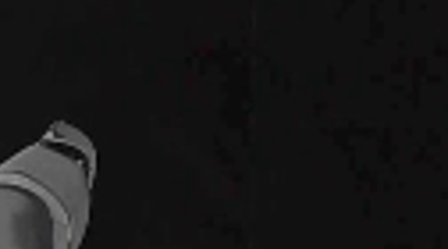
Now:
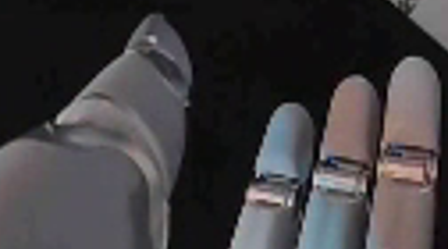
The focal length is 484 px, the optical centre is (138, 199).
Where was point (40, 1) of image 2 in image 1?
out of view
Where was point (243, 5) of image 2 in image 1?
out of view
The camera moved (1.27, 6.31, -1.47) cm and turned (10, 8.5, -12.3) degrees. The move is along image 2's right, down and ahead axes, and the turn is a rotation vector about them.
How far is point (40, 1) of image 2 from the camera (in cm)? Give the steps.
Same point in image 1: out of view, so can't triangulate
Estimated depth ≈ 74.9 cm
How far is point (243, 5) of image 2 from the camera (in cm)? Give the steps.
Same point in image 1: out of view, so can't triangulate
Estimated depth ≈ 65.1 cm
